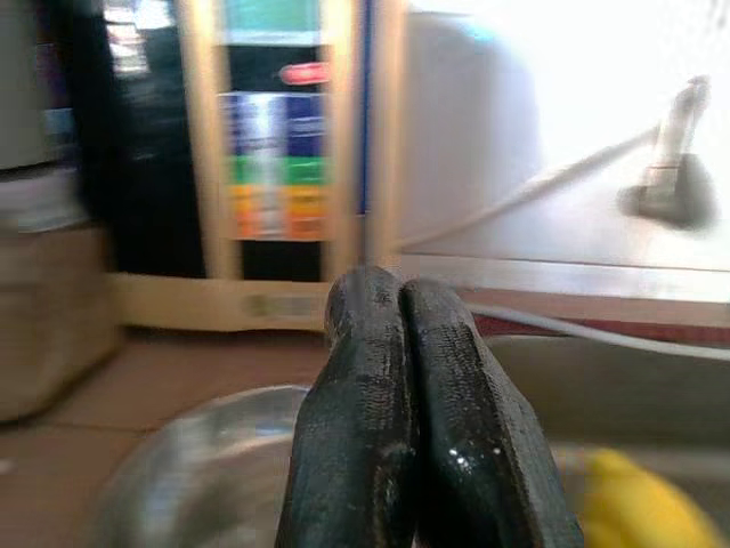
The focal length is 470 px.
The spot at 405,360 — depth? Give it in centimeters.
6.8
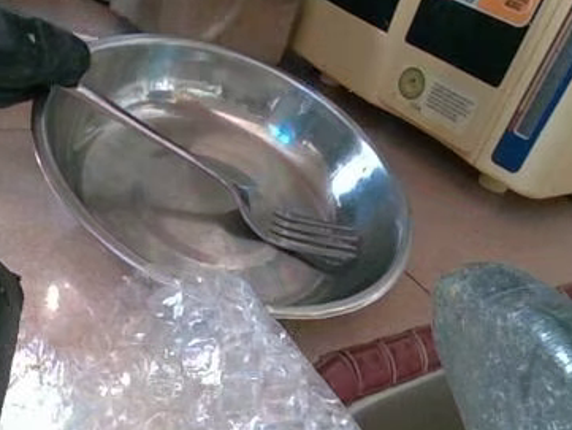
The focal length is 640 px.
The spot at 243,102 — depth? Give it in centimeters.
33.0
